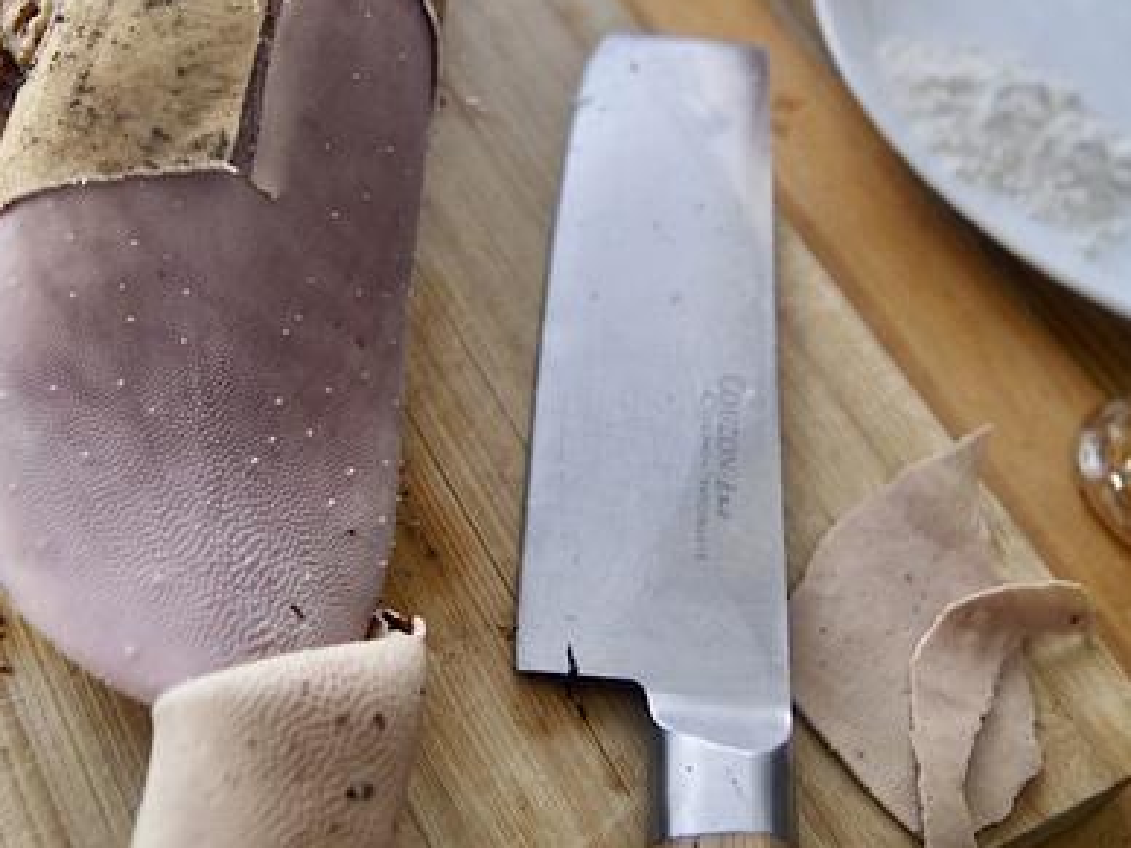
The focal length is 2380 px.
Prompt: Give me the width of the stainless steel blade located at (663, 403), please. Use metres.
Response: Looks like 0.045 metres.

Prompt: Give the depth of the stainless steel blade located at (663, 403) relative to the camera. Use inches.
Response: Looks like 17.9 inches.

